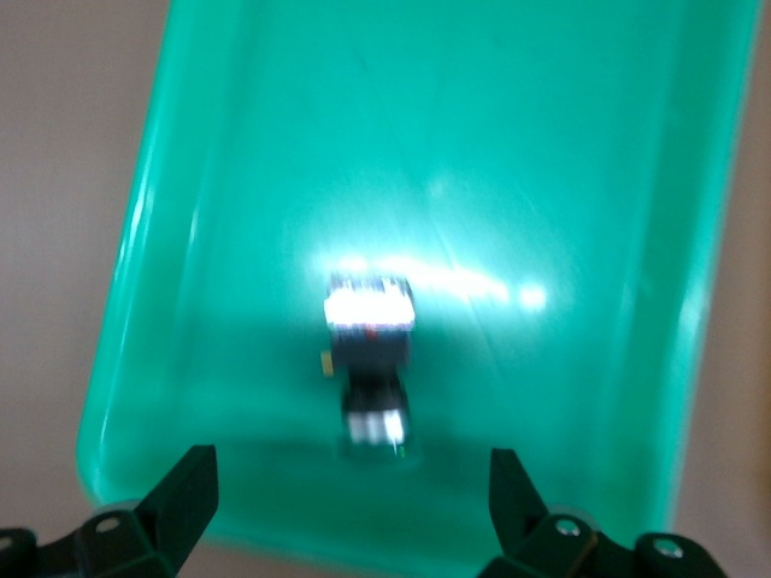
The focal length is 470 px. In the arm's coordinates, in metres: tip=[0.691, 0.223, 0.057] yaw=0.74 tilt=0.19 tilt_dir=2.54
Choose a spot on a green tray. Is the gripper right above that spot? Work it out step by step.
Green tray: at (521, 155)
Spot straight below the gripper: (365, 438)
Gap right in the image ~ 0.074 m
Gap up in the image ~ 0.127 m
Image right, in the arm's axes = (cos(yaw), sin(yaw)) = (cos(0.74), sin(0.74)) = (0.738, 0.674)
Image up, in the arm's axes = (-sin(yaw), cos(yaw)) = (-0.674, 0.738)
Move = gap right * image right + gap up * image up = 0.074 * (0.738, 0.674) + 0.127 * (-0.674, 0.738) = (-0.031, 0.144) m
Goal = tip + move = (0.691, 0.223) + (-0.031, 0.144) = (0.660, 0.367) m
Distance to move = sqrt((-0.031)**2 + 0.144**2) = 0.147 m
Lined up (within 0.02 m)? 0.147 >= 0.02, so no
